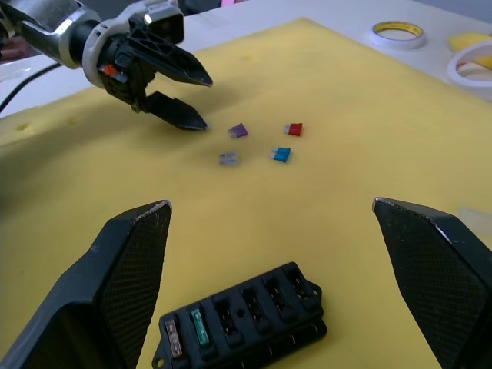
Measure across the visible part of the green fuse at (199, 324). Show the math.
Real size ≈ 2.0 cm
Endpoints: (195, 309), (205, 345)
Size in the image = √((205 − 195)² + (345 − 309)²) = 37 px
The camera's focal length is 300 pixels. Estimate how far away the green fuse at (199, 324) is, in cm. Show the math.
Distance from the camera = focal length × real size ÷ size in the image = 300 × 2.0 ÷ 37 = 16.2 cm
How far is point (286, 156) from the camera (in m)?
0.27
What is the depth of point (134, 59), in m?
0.26
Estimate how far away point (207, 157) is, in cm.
28.2
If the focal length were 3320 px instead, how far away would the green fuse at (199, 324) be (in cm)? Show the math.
Distance from the camera = focal length × real size ÷ size in the image = 3320 × 2.0 ÷ 37 = 179.5 cm
